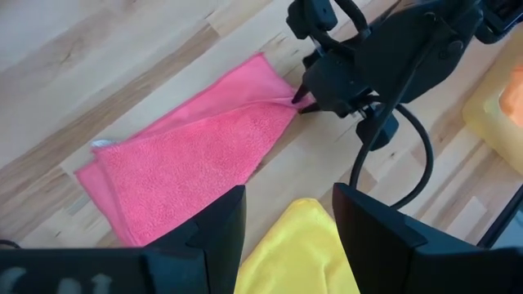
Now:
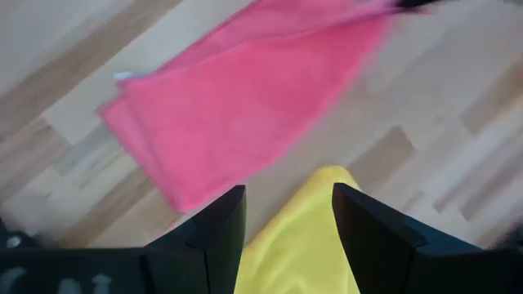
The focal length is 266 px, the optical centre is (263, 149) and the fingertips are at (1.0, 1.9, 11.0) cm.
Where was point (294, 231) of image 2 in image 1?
[275, 258]
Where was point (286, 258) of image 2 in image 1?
[270, 283]
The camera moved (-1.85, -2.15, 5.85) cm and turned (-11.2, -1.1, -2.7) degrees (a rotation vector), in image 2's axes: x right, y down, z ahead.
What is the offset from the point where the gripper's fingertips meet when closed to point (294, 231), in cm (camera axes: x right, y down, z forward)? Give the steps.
In image 1: (275, 258)
Lens distortion: small
Without the rotation = (275, 258) rotated by (11.2, 1.1, 2.7) degrees = (276, 202)
Shift in y = 202 - 231 = -29 px
Pixels from centre = 202 - 149 = 53 px
Depth = (focal length * move down - pixels from centre * move ahead) / shift = (266 * (-2.15) - 53 * 5.85) / (-29) = (-571.9 - 310.05) / (-29) = -881.95 / (-29) = 30.4 cm
Right of the camera = (x - centre x) * depth / focal length = (294 - 263) * 30.4 / 266 = 3.5 cm
Down from the camera = (y - centre y) * depth / focal length = (231 - 149) * 30.4 / 266 = 9.4 cm
From the fingertips = (right, down, depth) - fingertips = (3.5, 9.4, 30.4) - (1.0, 1.9, 11.0) = (2.5, 7.5, 19.4) cm
Between the fingers? no
